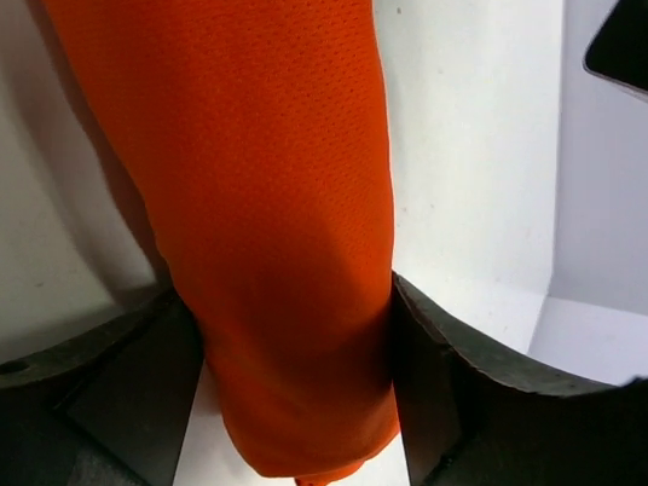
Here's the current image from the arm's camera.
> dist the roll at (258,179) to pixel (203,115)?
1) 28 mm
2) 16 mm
2
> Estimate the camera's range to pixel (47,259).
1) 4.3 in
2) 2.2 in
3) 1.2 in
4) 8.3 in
1
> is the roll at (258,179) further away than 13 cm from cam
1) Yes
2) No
2
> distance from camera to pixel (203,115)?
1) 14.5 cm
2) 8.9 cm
2
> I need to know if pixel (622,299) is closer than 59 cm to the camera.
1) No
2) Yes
1
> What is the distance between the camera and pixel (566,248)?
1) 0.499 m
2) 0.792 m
2
